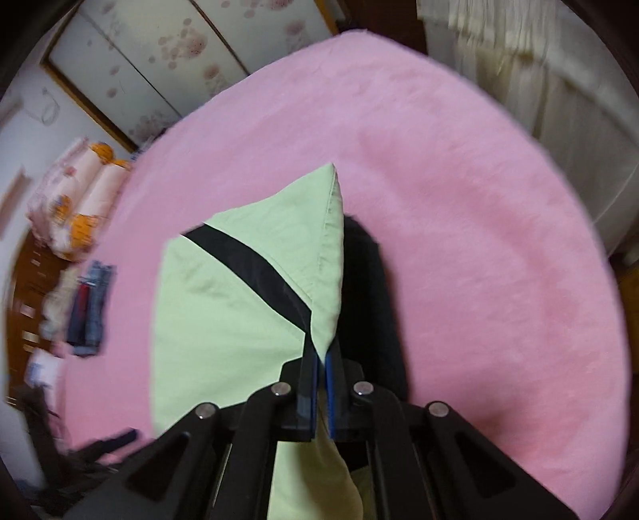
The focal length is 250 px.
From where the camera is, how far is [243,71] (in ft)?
4.364

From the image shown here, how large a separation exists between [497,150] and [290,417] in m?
0.311

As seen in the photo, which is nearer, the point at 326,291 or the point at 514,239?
the point at 326,291

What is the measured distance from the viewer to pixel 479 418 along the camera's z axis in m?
0.128

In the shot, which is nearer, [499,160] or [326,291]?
[326,291]

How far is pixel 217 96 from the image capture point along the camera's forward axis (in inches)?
36.01

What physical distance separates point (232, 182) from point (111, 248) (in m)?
0.670

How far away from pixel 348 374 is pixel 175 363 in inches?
9.36

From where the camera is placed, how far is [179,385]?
0.223m

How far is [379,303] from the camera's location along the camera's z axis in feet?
0.622

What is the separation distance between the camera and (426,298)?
18.3 centimetres

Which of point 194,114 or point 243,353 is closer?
point 243,353

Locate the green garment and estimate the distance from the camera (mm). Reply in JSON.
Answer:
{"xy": [224, 312], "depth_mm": 225}

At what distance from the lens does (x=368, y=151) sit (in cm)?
27.6

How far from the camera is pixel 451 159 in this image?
220 mm

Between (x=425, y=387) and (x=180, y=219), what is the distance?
48.4 cm

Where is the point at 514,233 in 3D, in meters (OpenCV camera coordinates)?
(0.174, -0.037, 0.165)

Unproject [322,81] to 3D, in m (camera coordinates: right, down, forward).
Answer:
(0.006, -0.456, 0.447)
